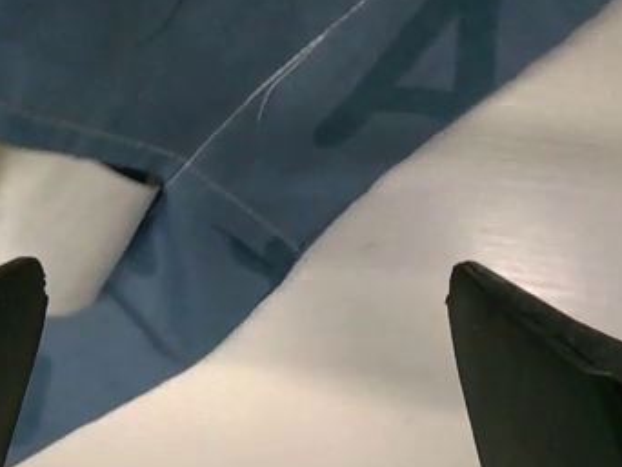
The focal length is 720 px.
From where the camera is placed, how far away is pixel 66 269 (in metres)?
0.21

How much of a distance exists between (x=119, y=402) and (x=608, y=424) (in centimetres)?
20.2

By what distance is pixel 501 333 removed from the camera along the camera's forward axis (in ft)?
0.39

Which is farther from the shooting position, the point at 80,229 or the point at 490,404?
the point at 80,229

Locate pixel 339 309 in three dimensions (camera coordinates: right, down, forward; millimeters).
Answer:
(9, 25, 240)

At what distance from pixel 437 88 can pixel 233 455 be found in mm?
147

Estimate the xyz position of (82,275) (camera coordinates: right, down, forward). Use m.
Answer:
(-0.070, 0.013, 0.214)

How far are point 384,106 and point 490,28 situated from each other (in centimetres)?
3.7

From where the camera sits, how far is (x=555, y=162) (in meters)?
0.22

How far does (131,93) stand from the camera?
0.614ft

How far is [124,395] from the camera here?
0.826ft

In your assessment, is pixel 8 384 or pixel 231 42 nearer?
pixel 8 384

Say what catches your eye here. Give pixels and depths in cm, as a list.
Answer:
- pillowcase hem (220, 31): 19.1 cm

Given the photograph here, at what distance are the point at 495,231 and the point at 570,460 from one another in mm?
142

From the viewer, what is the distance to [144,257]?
0.23 m

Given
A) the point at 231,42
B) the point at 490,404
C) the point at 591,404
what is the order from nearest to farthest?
the point at 591,404 < the point at 490,404 < the point at 231,42

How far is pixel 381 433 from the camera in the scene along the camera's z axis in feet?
0.83

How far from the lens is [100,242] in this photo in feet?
0.69
